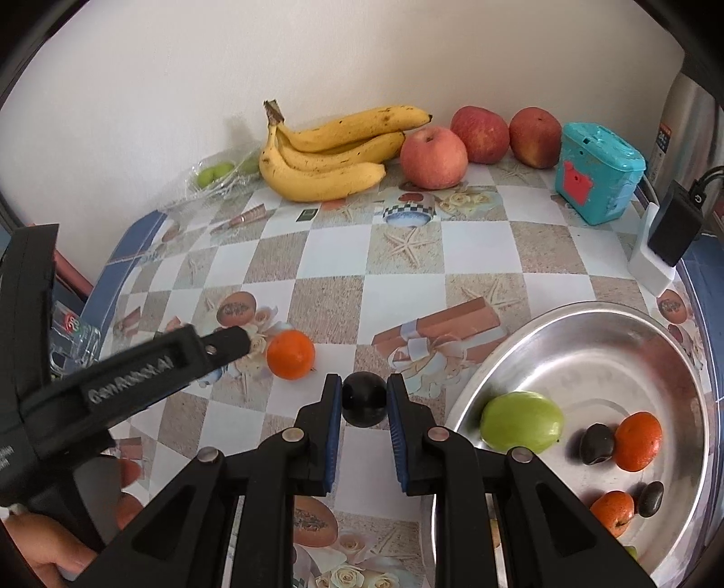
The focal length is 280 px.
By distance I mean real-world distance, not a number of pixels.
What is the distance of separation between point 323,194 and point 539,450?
301 millimetres

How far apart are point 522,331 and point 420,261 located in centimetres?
10.7

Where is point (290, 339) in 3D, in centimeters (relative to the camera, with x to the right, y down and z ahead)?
(-4.9, 2.0, 19.1)

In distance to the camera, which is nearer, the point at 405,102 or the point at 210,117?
the point at 405,102

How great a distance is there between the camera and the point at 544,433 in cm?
11.3

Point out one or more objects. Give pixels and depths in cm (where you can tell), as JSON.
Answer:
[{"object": "wide shiny steel bowl", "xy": [602, 344]}, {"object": "small dark round fruit", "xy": [364, 405], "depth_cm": 11.9}, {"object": "green fruit", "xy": [521, 422], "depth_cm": 12.0}]

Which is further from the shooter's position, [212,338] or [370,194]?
[370,194]

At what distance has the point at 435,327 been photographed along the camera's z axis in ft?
0.64

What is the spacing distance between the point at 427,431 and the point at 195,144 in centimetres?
55.7

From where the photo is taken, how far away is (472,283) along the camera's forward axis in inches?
7.97

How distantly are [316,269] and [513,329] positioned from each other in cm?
17.3

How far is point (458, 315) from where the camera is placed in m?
0.19

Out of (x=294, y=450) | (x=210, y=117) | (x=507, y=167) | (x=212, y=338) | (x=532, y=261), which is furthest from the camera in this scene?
(x=210, y=117)

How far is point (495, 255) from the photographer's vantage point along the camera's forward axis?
209 millimetres

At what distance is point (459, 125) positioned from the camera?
9.88 inches

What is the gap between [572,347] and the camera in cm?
14.8

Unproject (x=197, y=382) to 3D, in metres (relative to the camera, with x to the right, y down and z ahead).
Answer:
(-0.156, 0.069, 0.227)

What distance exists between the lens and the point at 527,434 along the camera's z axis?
0.382 feet
